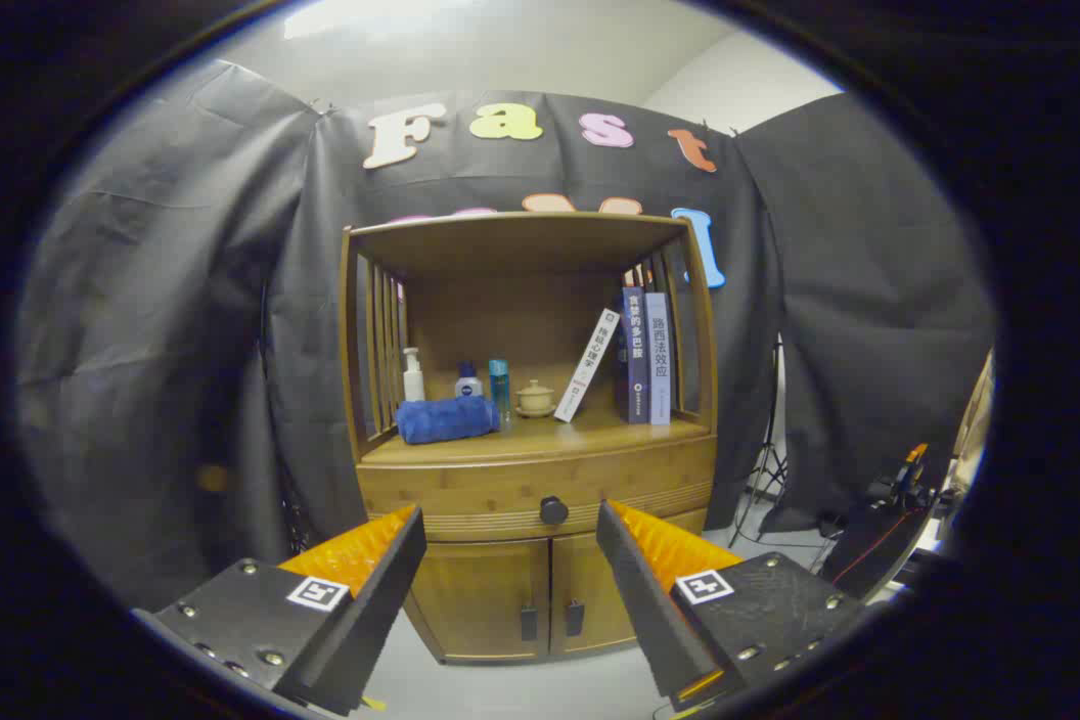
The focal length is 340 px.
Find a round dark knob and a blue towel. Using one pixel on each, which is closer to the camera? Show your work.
Round dark knob: pixel (552, 507), depth ~ 40.4 cm
Blue towel: pixel (457, 417), depth ~ 54.6 cm
Comparison: 40.4 < 54.6
Answer: round dark knob
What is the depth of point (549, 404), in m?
0.709
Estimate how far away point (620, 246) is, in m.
0.578
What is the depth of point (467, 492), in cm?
43.4
